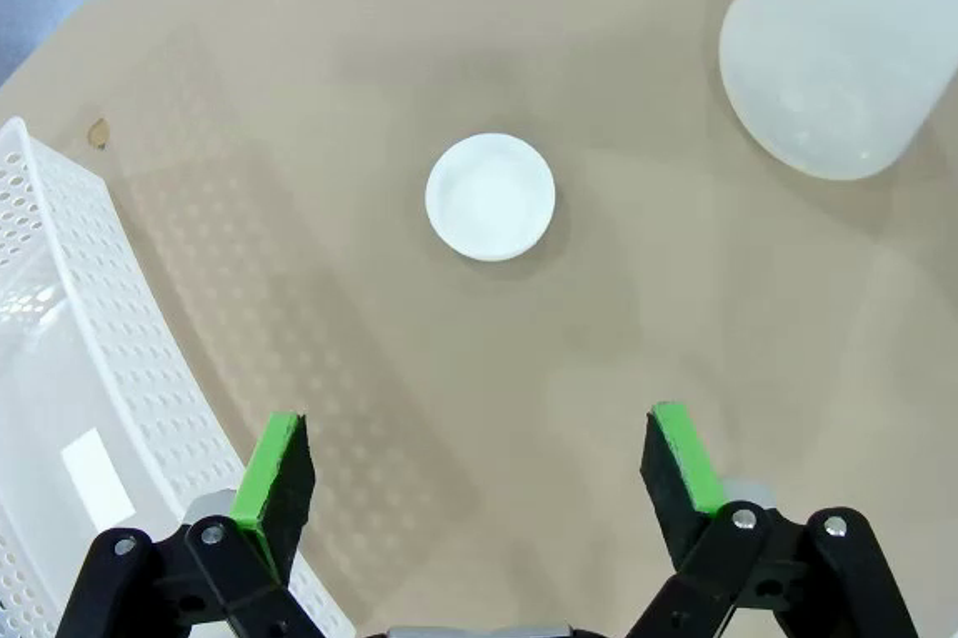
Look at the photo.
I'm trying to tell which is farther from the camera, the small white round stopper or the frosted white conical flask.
the small white round stopper

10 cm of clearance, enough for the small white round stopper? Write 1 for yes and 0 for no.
1

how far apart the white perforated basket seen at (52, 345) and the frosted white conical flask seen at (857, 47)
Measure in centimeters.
39.8 cm

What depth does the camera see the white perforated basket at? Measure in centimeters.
27.1 cm

